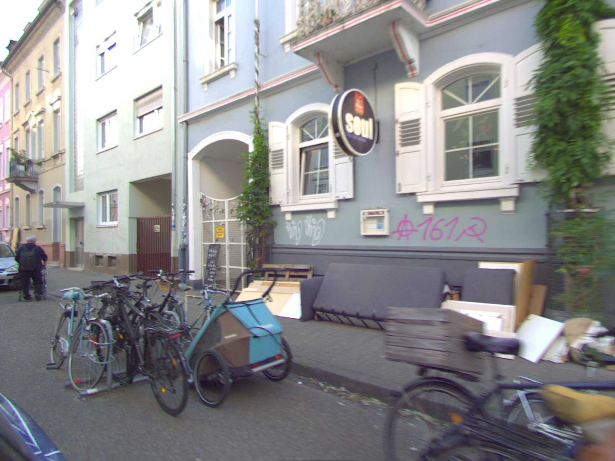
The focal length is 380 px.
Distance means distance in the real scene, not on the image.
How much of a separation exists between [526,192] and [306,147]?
14.5 ft

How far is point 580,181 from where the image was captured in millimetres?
4069

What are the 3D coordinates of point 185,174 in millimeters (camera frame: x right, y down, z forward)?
(-3264, -1462, 10478)

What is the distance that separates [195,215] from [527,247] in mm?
8087

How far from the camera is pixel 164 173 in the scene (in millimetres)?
11427

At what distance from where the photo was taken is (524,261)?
4793mm

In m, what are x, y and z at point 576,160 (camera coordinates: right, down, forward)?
(2.96, -0.75, 4.08)

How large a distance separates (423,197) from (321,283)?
6.79ft

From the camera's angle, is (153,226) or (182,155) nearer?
(182,155)

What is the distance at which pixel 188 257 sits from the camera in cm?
1038

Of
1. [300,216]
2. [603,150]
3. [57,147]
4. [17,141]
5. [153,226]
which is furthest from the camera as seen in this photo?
[17,141]

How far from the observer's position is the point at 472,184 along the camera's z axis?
17.9 feet

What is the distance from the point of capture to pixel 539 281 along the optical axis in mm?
4684

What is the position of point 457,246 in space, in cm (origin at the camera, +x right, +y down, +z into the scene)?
(219, 23, 549)

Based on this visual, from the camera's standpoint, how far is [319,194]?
759 centimetres

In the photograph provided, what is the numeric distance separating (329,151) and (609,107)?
4.21 m

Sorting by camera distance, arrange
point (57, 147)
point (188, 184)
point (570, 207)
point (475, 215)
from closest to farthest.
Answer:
point (570, 207) < point (475, 215) < point (188, 184) < point (57, 147)

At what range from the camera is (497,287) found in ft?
15.4

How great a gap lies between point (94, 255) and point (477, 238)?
14492 mm

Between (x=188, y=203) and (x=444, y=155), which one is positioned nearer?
(x=444, y=155)

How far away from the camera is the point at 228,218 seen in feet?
31.8

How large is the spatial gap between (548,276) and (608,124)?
1.80 metres
